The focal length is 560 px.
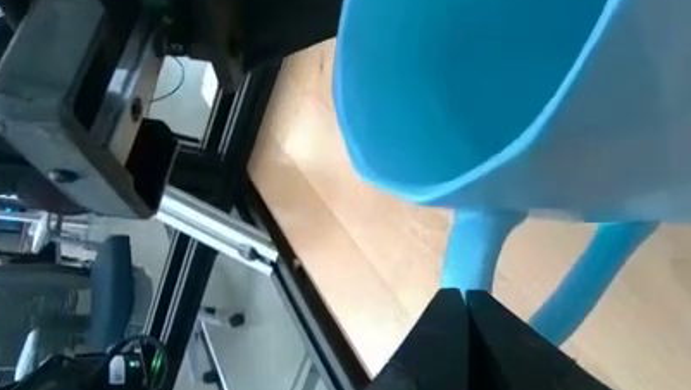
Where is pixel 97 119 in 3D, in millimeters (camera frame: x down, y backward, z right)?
(-17, -135, -55)

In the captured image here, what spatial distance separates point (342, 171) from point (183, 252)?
24.8 cm

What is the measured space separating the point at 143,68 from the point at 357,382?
7.80 inches

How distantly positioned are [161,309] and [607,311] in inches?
18.75

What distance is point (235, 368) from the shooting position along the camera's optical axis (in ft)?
8.17

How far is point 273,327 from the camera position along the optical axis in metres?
2.23

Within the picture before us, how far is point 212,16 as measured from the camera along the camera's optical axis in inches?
6.13

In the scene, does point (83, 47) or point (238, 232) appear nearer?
point (83, 47)

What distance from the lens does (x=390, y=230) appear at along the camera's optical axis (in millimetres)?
289

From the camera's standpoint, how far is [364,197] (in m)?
0.32

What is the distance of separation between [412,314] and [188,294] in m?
0.32

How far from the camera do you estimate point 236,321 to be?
255.2cm

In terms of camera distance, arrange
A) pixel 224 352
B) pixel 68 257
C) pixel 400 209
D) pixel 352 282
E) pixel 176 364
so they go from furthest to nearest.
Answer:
pixel 68 257 → pixel 224 352 → pixel 176 364 → pixel 352 282 → pixel 400 209

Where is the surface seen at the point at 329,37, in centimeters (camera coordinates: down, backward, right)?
(-4.9, -17.8, -0.4)

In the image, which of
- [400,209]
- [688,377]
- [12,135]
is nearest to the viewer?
[12,135]

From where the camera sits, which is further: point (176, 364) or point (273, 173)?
point (176, 364)

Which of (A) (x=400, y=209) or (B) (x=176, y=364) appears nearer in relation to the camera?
(A) (x=400, y=209)

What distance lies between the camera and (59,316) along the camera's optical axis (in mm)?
2802

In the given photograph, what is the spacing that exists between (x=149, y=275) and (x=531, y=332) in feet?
8.72

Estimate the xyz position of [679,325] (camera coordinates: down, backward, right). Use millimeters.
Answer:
(38, -152, 99)

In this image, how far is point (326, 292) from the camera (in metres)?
0.34

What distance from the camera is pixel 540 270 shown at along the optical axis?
0.20 m
